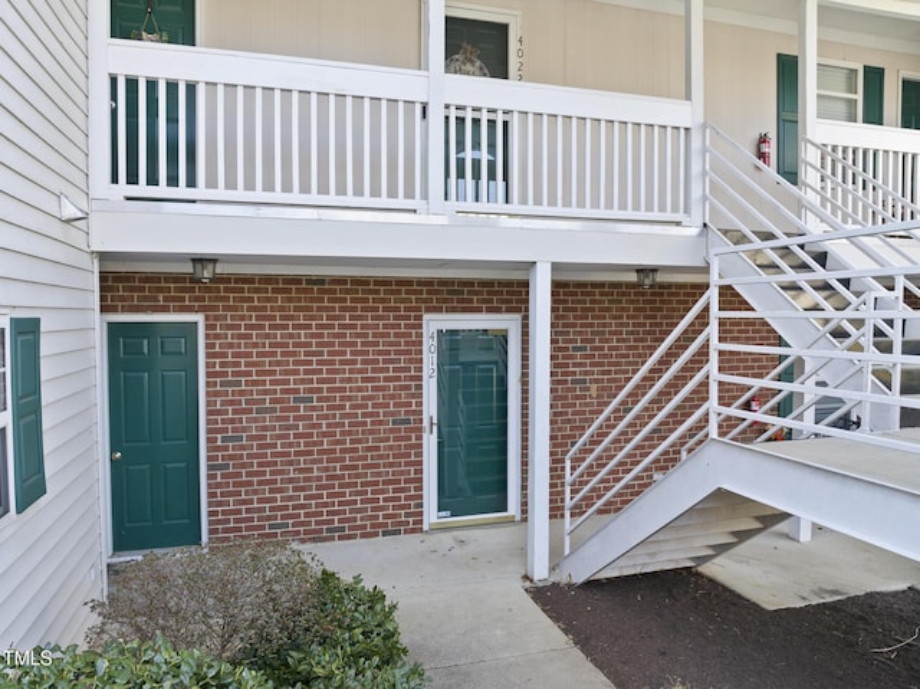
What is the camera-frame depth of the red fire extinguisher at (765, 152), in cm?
705.5
